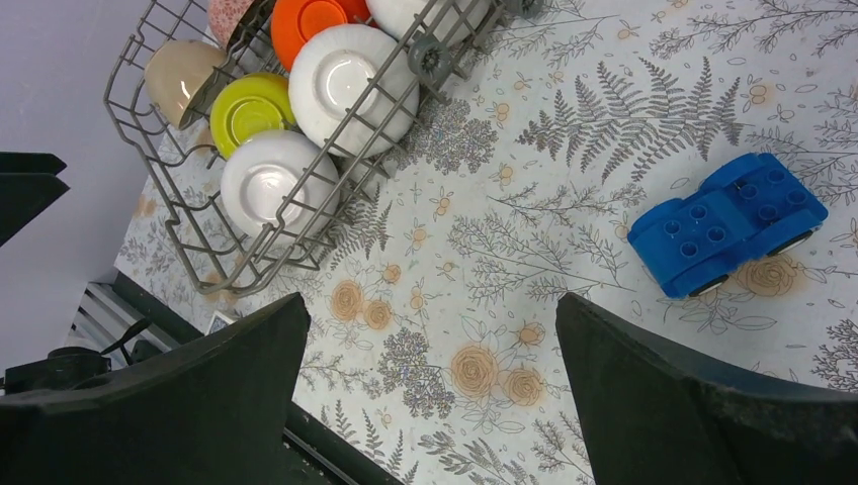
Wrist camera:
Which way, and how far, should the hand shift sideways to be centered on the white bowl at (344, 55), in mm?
Left 70 millimetres.
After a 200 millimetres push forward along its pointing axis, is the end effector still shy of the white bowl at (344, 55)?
Yep.
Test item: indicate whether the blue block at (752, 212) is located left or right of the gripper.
Right.
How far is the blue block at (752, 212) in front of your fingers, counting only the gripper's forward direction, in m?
About 0.10 metres.
